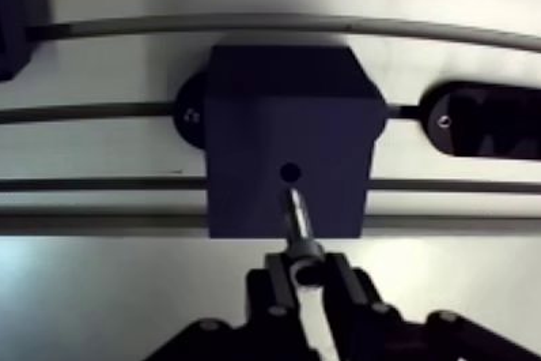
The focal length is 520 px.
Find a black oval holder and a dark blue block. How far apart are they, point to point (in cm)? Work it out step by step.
Black oval holder: pixel (491, 120), depth ~ 25.1 cm
Dark blue block: pixel (290, 139), depth ~ 22.0 cm
Offset in the image plane ~ 12.0 cm
Depth offset = 25.1 - 22.0 = 3.1 cm
Straight-line distance = sqrt(offset in the image plane**2 + depth offset**2) = sqrt(12.0**2 + 3.1**2) = 12.4 cm
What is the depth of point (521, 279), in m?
0.342
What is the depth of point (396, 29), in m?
0.257
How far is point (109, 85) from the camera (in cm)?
28.0
